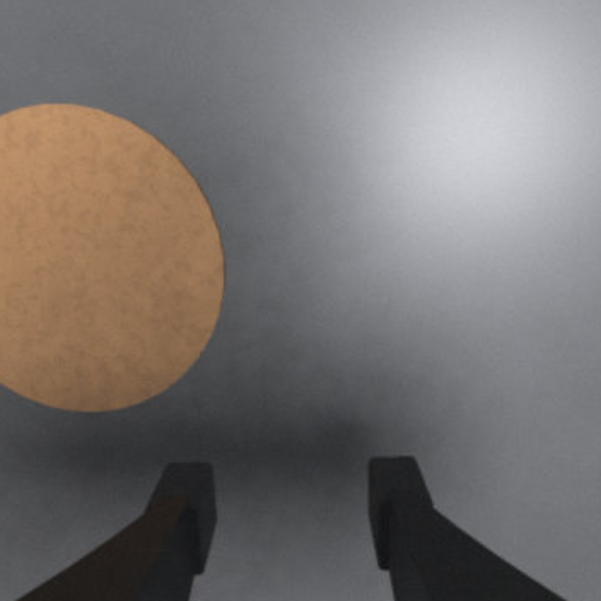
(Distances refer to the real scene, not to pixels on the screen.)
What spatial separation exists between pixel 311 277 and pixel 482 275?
0.163ft

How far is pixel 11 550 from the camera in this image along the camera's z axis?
0.20m

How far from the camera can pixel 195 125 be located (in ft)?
0.56

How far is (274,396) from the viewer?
0.18 metres

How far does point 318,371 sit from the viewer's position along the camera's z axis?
0.596ft

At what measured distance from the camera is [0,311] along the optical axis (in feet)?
0.59

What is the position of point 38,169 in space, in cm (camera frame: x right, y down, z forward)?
(-7.6, -3.7, 17.2)

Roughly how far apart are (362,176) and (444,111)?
0.03m

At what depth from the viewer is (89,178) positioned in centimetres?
17.1

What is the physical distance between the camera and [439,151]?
0.17m

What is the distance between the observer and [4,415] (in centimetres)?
19.3

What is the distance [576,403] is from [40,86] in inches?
7.21

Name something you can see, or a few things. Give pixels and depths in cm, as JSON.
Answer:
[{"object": "coaster", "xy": [74, 256], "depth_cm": 17.6}]

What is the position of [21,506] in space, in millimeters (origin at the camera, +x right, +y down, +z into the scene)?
(-97, 72, 199)
